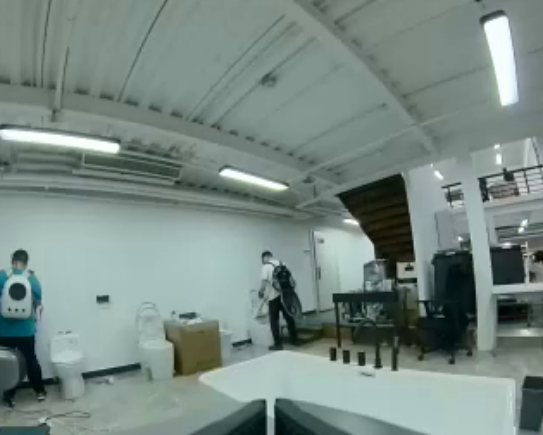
Prompt: Would you say the surface at (78, 306) or the surface at (190, 64) is farther from the camera?
Response: The surface at (78, 306).

Prompt: tub visible? Answer yes or no.
Response: Yes.

